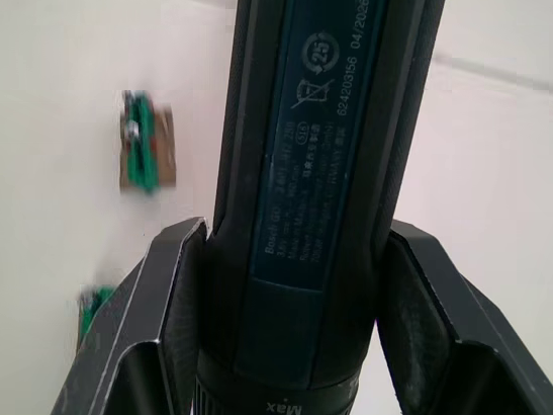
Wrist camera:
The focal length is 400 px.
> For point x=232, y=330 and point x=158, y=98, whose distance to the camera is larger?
point x=158, y=98
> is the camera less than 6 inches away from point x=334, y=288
yes
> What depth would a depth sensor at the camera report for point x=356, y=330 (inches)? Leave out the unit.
3.1
